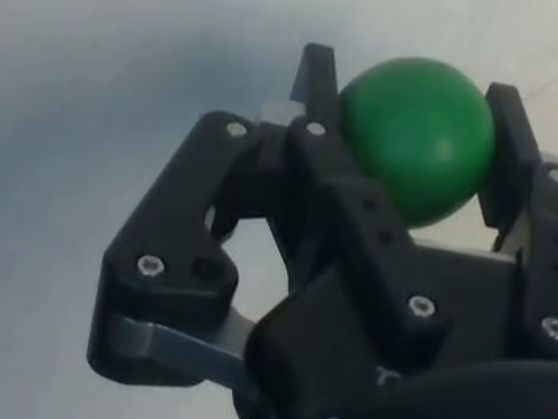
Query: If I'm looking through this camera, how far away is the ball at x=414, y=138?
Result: 0.195 metres.
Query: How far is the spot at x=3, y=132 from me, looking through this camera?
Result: 0.317 metres.
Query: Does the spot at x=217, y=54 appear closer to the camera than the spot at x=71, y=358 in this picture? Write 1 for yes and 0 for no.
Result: 1
